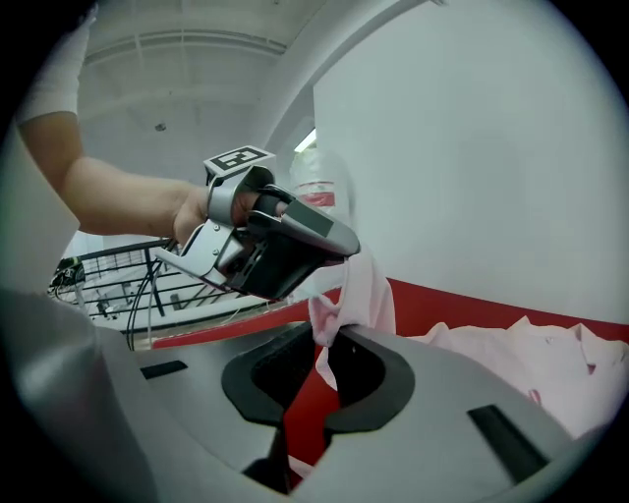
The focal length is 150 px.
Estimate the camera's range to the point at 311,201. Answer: Estimated at 0.547 metres.
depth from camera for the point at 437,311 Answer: Somewhere near 0.311 metres.
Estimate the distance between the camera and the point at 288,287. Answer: It's about 0.145 metres away.
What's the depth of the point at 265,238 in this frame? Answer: Close to 0.135 metres.
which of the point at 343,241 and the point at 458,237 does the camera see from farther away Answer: The farther one is the point at 458,237.
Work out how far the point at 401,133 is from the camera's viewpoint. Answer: It's roughly 0.438 metres from the lens.
